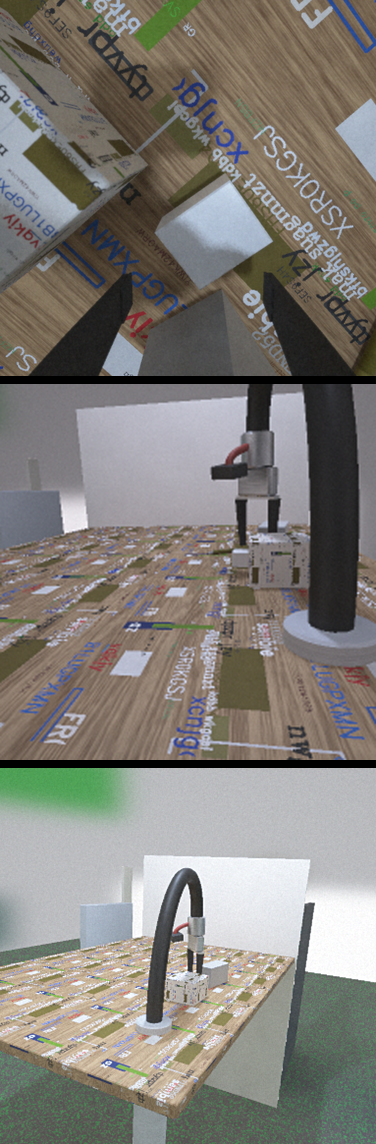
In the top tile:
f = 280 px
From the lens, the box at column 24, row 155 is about 9.9 centimeters away.
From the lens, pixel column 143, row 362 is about 16.0 centimeters away.
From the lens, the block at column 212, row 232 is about 14.4 centimeters away.
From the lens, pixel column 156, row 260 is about 18.0 centimeters away.
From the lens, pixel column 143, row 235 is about 17.8 centimeters away.
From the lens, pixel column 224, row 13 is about 15.2 centimeters away.
